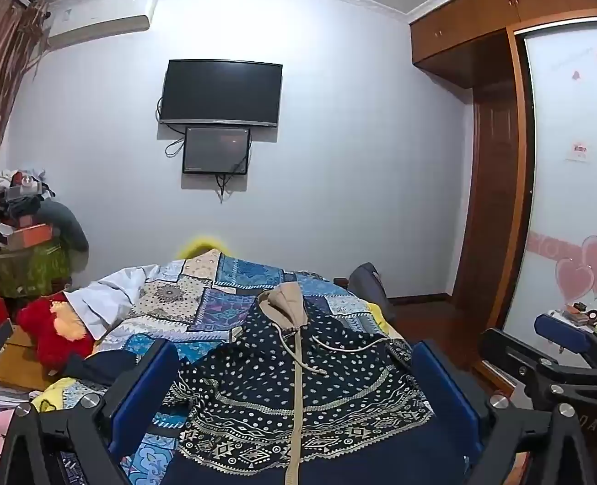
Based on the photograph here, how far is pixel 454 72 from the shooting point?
178.8cm

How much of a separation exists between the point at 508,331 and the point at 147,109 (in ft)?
8.09

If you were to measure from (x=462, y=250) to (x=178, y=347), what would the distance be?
7.889 feet

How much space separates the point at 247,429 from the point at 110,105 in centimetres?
193.2

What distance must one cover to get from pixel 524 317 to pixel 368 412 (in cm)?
122.1

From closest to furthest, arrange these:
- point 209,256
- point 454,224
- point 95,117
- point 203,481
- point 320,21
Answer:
point 203,481, point 209,256, point 95,117, point 320,21, point 454,224

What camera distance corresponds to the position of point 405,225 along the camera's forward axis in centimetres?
211.3

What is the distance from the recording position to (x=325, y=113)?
5.787 ft

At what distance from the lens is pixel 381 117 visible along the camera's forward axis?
6.154 feet

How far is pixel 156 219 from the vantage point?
1623 millimetres

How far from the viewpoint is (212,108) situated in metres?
1.51

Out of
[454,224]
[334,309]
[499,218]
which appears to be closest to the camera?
[334,309]

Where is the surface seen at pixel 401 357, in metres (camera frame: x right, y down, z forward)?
(0.219, 0.237, 0.527)

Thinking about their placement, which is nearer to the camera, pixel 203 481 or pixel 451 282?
pixel 203 481

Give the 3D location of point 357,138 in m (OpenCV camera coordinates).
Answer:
(0.414, -0.734, 1.862)

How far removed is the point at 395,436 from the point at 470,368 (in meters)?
1.49

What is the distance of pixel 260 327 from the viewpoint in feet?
2.13

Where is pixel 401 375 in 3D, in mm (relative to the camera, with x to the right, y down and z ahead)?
(212, 269, 500)

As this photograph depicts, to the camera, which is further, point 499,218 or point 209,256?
point 499,218

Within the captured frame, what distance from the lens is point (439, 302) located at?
235.3cm

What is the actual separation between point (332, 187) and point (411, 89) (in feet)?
3.58

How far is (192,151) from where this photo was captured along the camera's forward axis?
1.53m
